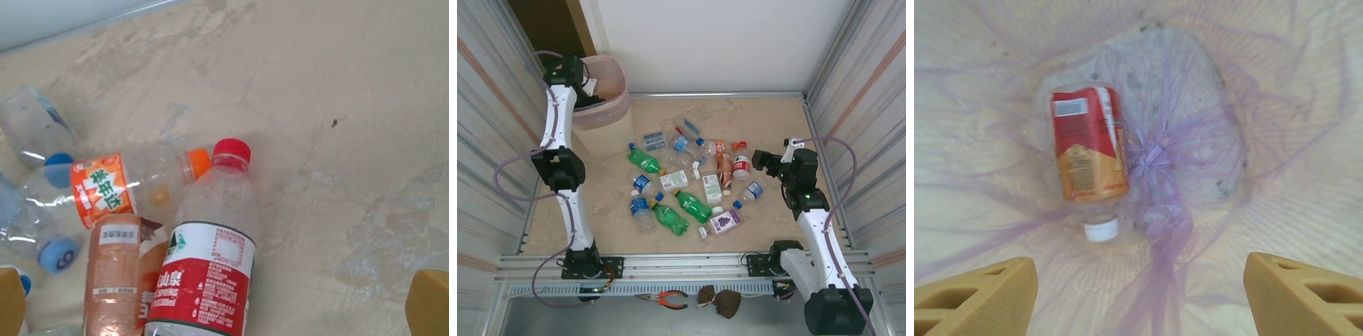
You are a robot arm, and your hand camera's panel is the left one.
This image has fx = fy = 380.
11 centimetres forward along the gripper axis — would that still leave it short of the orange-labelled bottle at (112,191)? yep
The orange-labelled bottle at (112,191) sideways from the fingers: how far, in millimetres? left 80 millimetres
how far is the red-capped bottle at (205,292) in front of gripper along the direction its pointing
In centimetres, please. 9.7 centimetres
